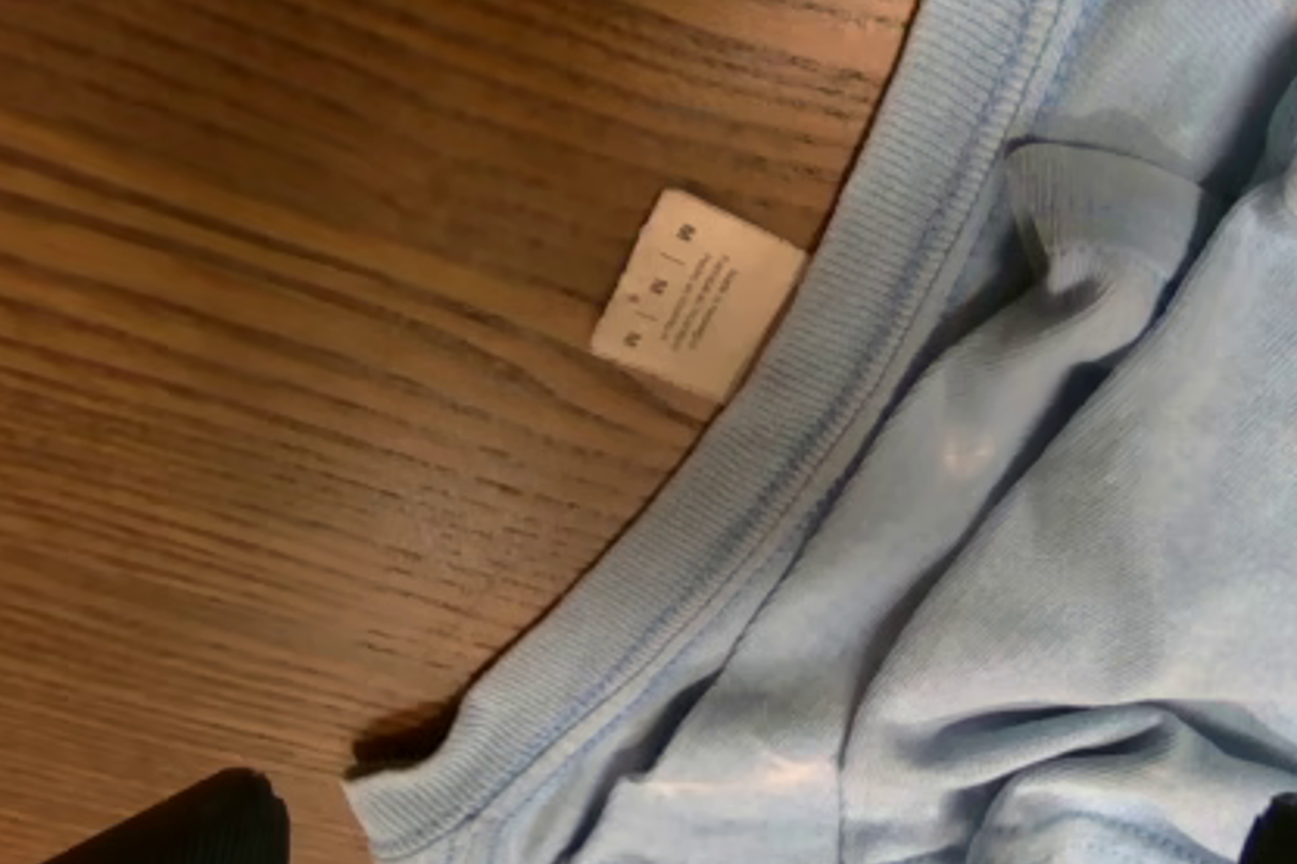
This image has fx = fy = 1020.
Which direction must the cloth near (1214, 497) be moved, horizontally, to be centred in the photograph?
=> left
the move from the cloth near (1214, 497) to the white label near (709, 279) in camera left/right, up/down, forward/back? Give it in mm. Positive means right and down and forward.
=> (-73, -31, 0)
Does the white label exceed the width that fits between gripper fingers opened to 11 mm? (Y/N)
=> Y.
